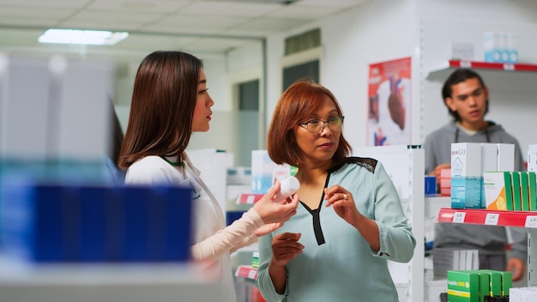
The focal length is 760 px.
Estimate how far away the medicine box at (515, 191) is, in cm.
282.0
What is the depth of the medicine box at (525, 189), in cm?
282.2
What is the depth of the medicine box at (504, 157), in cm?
301.6
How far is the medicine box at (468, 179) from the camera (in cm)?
295.5
